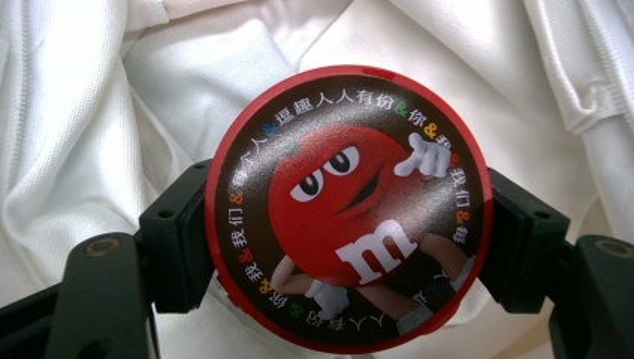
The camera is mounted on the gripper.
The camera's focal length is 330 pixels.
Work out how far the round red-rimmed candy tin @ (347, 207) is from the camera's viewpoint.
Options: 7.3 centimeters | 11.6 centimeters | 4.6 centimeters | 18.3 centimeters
7.3 centimeters
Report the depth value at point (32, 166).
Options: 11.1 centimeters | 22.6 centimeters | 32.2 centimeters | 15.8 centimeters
11.1 centimeters
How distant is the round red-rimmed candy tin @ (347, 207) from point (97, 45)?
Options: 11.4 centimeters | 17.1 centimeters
11.4 centimeters
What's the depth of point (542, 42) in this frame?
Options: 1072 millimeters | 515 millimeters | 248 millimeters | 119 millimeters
119 millimeters
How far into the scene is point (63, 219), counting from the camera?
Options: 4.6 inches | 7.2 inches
4.6 inches
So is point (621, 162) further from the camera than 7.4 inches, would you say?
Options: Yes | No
No
